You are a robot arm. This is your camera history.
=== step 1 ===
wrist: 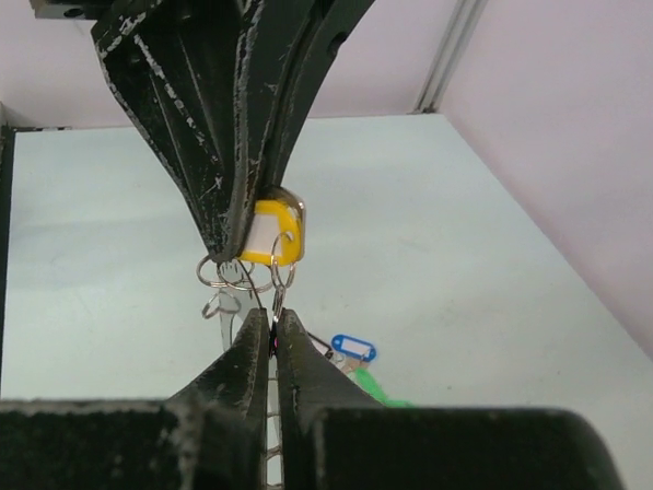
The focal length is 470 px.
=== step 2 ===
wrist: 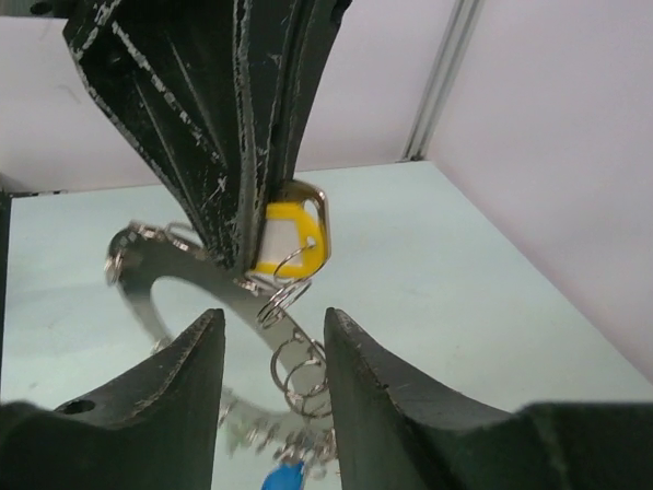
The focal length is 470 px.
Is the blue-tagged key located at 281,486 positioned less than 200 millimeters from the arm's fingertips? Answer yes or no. no
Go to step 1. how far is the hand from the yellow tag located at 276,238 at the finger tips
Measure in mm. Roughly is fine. 27
